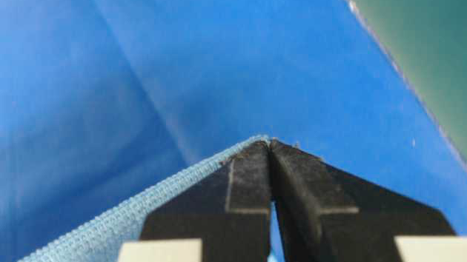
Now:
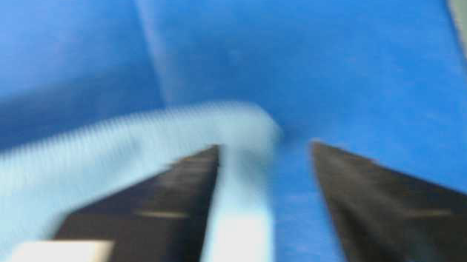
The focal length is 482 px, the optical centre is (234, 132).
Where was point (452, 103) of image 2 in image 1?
out of view
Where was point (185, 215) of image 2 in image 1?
on the gripper
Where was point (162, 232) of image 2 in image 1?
on the gripper
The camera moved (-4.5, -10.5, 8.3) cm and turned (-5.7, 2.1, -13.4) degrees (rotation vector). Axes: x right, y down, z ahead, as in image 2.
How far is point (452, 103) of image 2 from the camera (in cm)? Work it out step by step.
Match in image 1: out of view, so can't triangulate
Depth ≈ 27.0 cm
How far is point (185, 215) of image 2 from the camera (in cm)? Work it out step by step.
Match in image 1: it moves with the camera, so can't triangulate
Depth ≈ 8.7 cm
